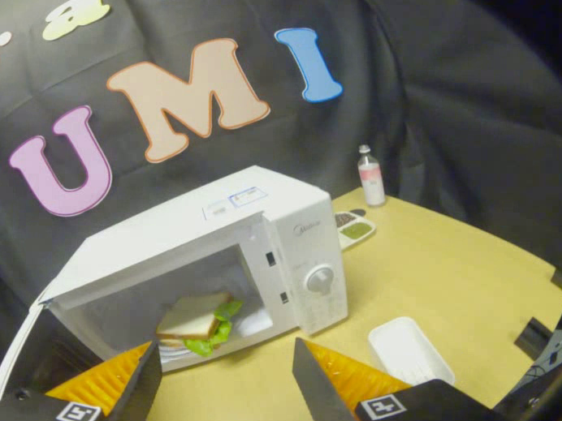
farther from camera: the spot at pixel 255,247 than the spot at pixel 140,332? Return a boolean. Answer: false
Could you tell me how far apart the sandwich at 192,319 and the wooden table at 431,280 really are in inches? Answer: About 17.0 inches, straight-line.
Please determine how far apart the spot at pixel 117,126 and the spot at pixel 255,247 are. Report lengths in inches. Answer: 20.0 inches
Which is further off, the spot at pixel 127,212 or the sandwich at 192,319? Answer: My answer is the spot at pixel 127,212.
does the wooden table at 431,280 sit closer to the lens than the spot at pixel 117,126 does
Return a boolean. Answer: true
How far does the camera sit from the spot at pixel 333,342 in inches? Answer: It's 13.9 inches away.
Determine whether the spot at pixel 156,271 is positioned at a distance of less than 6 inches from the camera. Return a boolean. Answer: false
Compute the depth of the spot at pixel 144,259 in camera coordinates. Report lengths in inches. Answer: It's 10.7 inches away.
